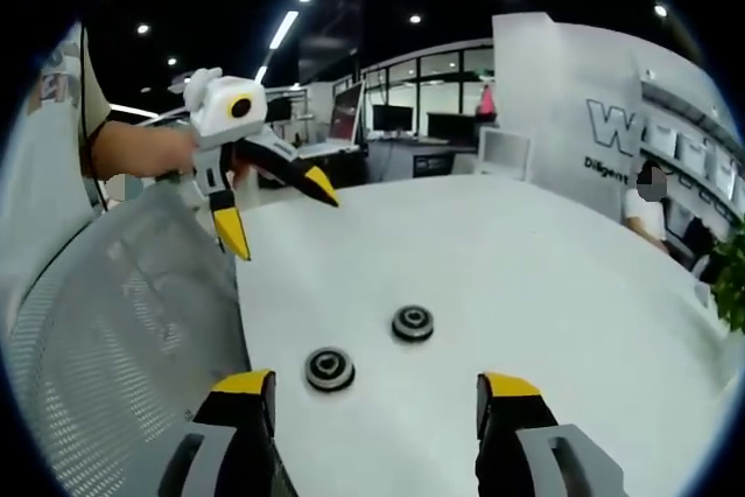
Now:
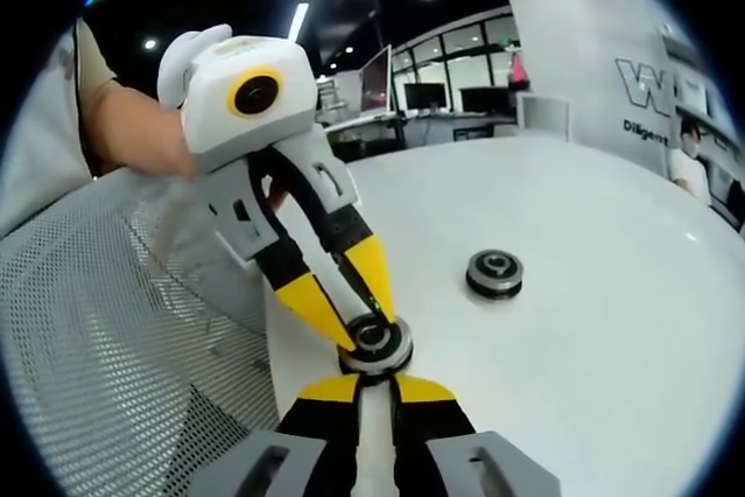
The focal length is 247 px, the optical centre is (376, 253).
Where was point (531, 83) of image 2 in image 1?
[497, 116]
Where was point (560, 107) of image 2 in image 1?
[521, 144]
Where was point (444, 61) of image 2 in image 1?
[417, 82]
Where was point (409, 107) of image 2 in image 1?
[375, 128]
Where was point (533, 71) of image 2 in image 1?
[501, 105]
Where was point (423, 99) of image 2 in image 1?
[390, 122]
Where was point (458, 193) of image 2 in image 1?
[401, 242]
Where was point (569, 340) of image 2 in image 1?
[462, 374]
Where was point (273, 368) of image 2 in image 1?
hidden
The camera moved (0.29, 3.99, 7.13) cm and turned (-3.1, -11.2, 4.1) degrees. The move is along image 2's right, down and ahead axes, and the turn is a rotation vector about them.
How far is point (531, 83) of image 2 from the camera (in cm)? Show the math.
Same point in image 1: (497, 116)
Lens distortion: too large to triangulate
Depth ≈ 161.5 cm
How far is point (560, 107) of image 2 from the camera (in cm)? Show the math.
Same point in image 1: (521, 144)
Lens distortion: too large to triangulate
Depth ≈ 110.3 cm
